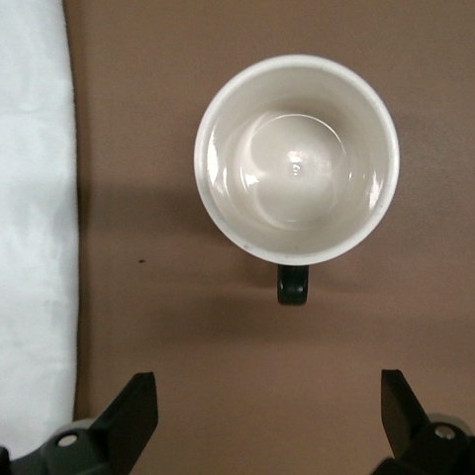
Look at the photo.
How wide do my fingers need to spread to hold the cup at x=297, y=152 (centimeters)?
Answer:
Approximately 9.5 cm.
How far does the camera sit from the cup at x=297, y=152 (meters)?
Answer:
Approximately 0.247 m.
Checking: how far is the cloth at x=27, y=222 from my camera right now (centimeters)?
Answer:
Approximately 26.4 cm.
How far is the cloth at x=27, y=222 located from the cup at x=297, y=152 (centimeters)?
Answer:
Approximately 19.4 cm.
